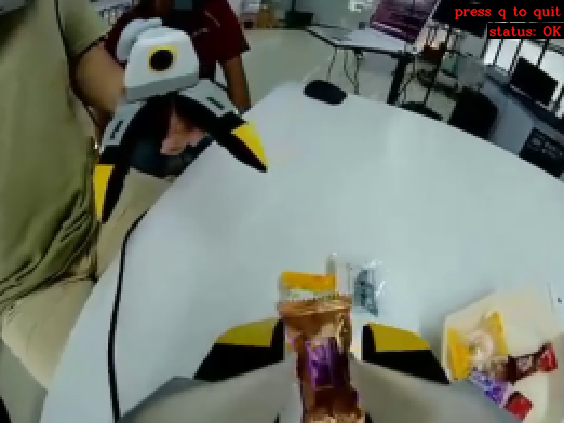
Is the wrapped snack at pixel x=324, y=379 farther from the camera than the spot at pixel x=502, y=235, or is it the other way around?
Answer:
spot at pixel x=502, y=235
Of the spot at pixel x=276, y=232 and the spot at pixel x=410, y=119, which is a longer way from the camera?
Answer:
spot at pixel x=410, y=119
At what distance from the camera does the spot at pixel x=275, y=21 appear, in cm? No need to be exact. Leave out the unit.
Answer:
434
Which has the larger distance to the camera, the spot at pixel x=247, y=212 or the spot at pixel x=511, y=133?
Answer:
spot at pixel x=511, y=133
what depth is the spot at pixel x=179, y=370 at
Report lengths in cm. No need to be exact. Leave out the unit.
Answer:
17
